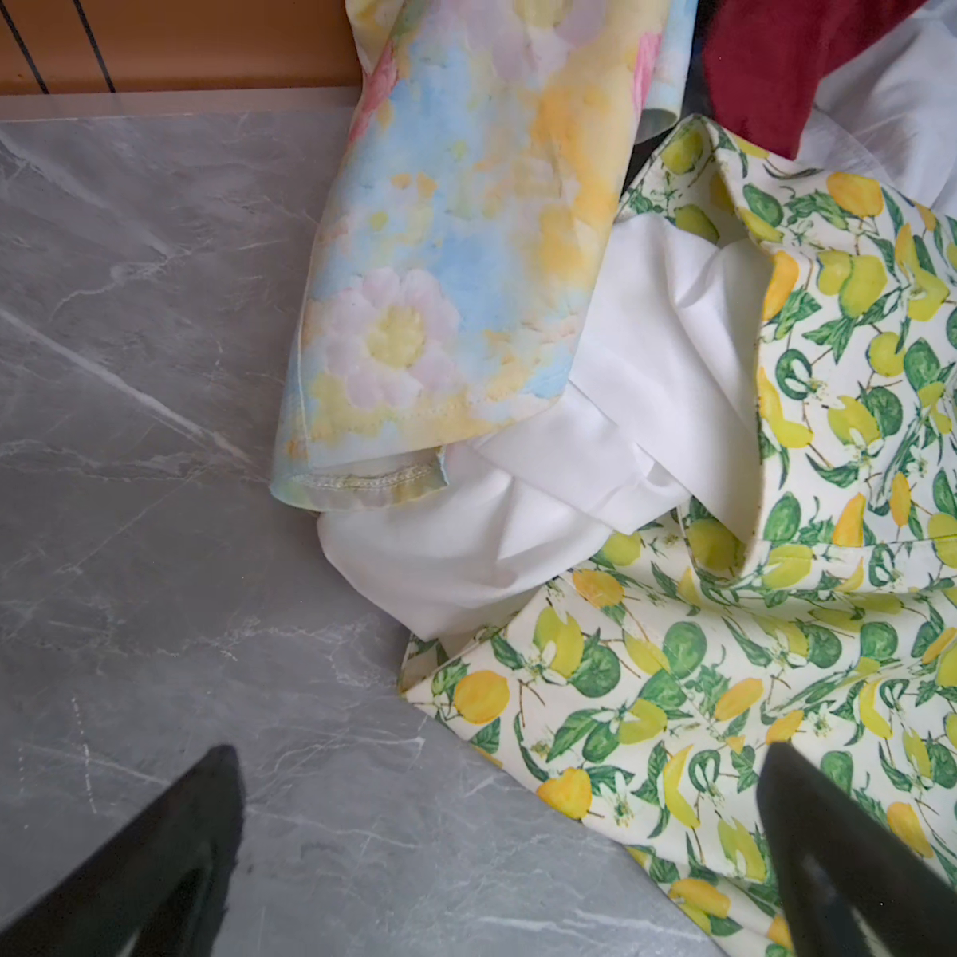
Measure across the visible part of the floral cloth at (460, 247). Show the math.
True size ≈ 11.1 cm
Endpoints: (321, 224), (597, 270)
Size in the image = √((597 - 321)² + (270 - 224)²) = 280 px
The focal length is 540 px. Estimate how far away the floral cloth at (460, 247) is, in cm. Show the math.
Distance from the camera = focal length · true size / size in the image = 540 · 11.1 / 280 = 21.4 cm
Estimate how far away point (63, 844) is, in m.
0.196
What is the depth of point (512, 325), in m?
0.203
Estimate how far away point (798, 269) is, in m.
0.198
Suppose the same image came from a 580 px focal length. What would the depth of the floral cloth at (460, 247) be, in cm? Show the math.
Distance from the camera = focal length · true size / size in the image = 580 · 11.1 / 280 = 23.0 cm
